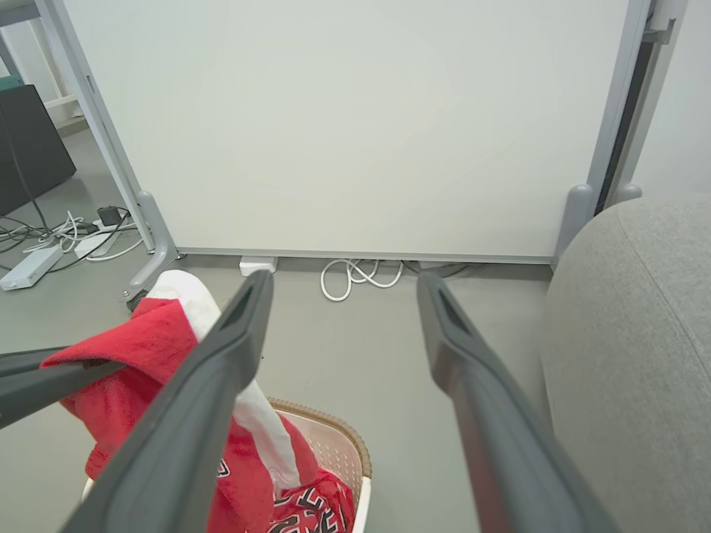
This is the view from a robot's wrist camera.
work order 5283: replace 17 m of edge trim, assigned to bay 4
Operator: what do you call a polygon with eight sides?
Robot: an octagon
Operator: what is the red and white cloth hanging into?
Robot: it's hanging into a basket with a tan rim.
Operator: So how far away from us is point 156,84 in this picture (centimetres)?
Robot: 70.1 cm
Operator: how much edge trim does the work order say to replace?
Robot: the work order says to replace 17 m of edge trim.
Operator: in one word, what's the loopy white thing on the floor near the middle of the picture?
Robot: cable
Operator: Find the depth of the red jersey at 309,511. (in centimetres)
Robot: 39.2 cm
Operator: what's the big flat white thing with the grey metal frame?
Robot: it looks like a whiteboard on a stand.
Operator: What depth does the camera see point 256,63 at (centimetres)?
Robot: 64.2 cm
